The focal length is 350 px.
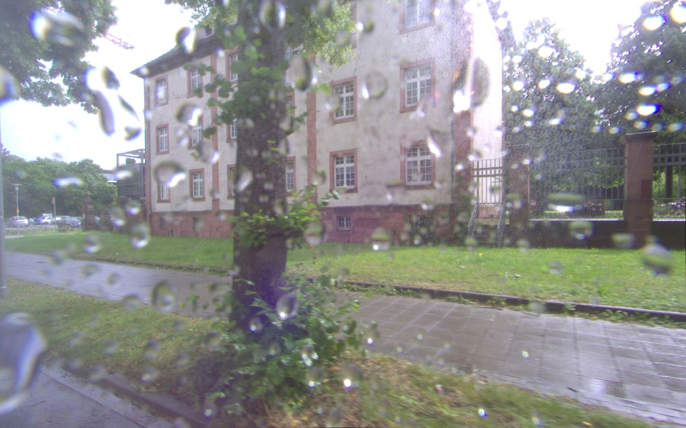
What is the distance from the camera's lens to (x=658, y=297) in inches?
193

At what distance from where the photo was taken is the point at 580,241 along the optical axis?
12.1 m

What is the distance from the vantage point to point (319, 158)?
17809 mm

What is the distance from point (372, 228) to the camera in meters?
16.3

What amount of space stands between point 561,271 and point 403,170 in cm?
938

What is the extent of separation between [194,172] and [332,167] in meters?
11.0

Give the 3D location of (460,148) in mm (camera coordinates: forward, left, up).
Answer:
(14174, -4734, 2811)

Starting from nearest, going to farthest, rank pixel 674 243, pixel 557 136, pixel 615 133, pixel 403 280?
1. pixel 403 280
2. pixel 674 243
3. pixel 615 133
4. pixel 557 136

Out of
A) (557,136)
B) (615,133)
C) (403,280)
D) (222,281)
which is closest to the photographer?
(403,280)

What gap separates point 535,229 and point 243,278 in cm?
1053

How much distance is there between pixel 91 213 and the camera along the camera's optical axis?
102ft

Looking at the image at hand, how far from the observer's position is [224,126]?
3.11 meters

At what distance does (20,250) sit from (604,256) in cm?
2176

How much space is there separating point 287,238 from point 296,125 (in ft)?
3.52

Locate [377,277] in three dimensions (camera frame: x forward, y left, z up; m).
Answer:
(6.91, -0.66, -1.07)

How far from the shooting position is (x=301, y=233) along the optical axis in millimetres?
3200

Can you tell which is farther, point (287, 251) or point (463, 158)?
point (463, 158)

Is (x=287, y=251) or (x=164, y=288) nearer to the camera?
(x=287, y=251)

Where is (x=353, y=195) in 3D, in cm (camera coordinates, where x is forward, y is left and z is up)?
(1684, -48, 117)

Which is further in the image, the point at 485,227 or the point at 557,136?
the point at 557,136

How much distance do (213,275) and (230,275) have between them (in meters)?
0.41

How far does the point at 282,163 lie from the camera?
3.13 meters

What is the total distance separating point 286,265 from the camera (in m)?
3.25
